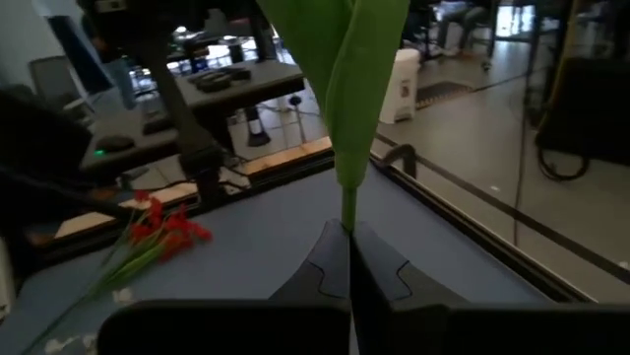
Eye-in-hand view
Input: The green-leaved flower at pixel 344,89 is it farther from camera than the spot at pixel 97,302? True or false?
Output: false
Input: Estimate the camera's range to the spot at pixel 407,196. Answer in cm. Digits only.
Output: 62.8
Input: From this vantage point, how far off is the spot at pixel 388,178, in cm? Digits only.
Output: 69.1
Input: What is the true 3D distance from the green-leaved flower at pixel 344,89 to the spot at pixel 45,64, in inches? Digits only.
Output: 158.4
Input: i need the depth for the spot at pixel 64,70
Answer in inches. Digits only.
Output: 120.1
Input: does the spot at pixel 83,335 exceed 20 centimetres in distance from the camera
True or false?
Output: true
